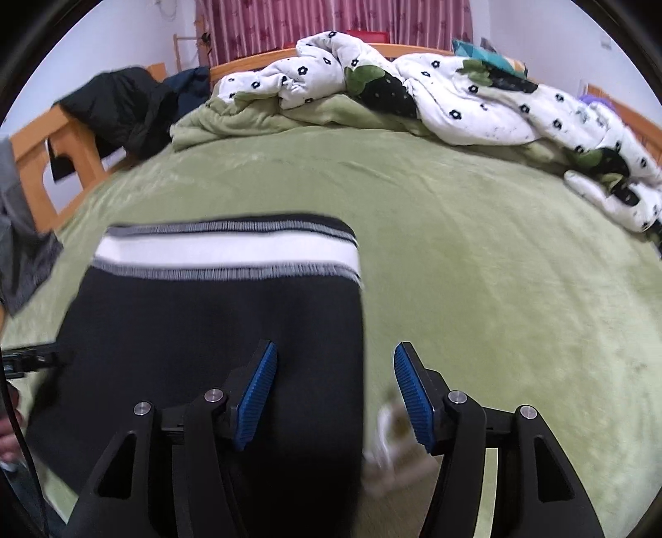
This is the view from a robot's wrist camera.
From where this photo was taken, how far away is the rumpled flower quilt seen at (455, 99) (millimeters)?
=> 410 mm
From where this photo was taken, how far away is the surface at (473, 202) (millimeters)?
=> 304 mm
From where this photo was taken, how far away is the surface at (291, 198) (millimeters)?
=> 322 mm
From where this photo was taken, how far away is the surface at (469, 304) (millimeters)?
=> 195 mm
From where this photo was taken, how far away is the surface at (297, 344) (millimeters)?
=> 130 mm
